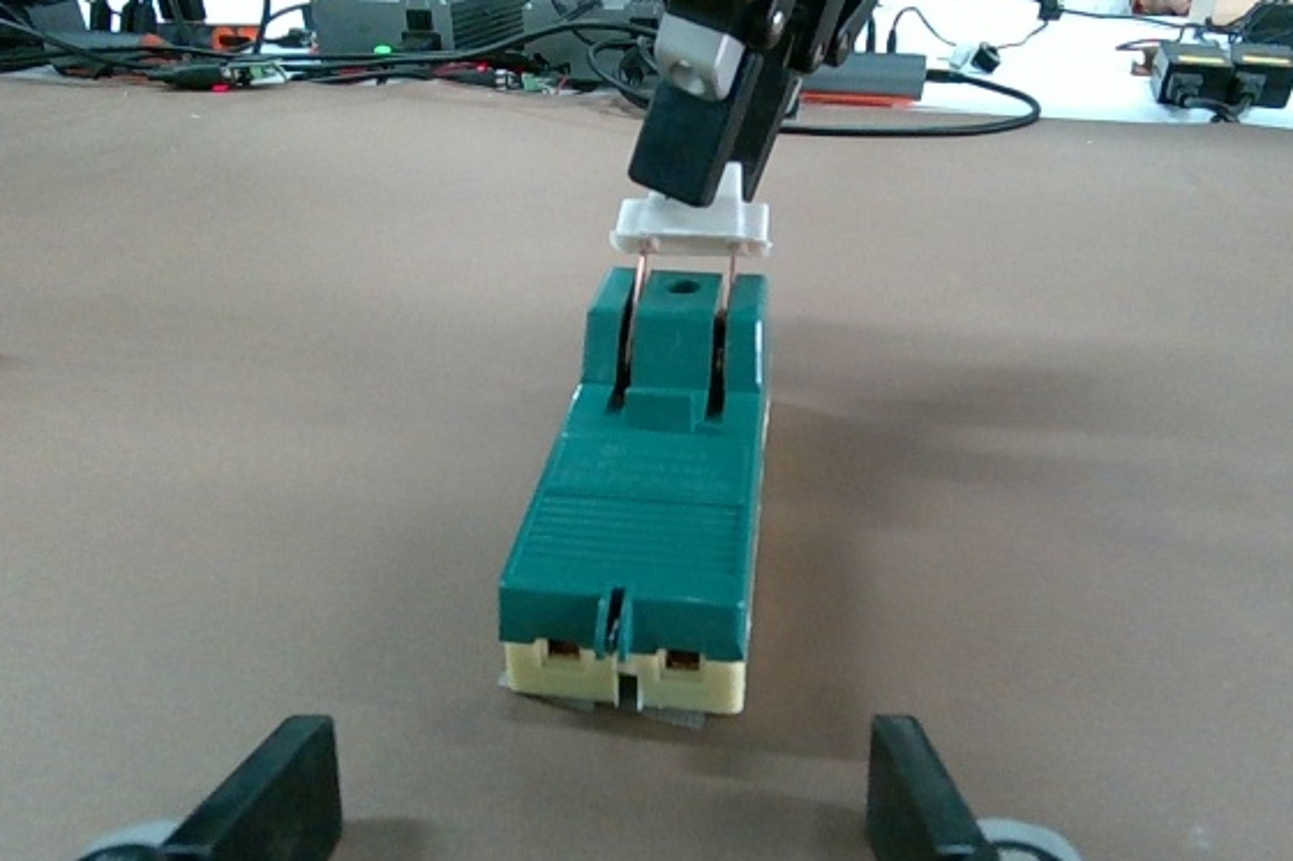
Planning a pinch grasp on the narrow green rectangular load switch: how wide is it? Tell me briefly.
Answer: Something like 0.043 m.
Range to the narrow green rectangular load switch? Tell me briefly.
Answer: 0.156 m from the camera.
